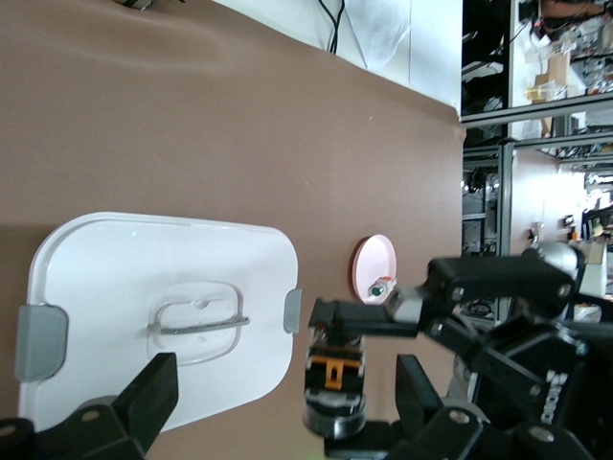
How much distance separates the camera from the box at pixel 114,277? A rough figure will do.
about 36cm

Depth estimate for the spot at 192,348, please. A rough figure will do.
about 43cm

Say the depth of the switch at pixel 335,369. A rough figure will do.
about 28cm

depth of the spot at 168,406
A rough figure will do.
about 14cm

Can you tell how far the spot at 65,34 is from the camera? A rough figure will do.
about 45cm

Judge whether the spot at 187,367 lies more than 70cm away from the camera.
no

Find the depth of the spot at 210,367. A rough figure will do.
about 45cm

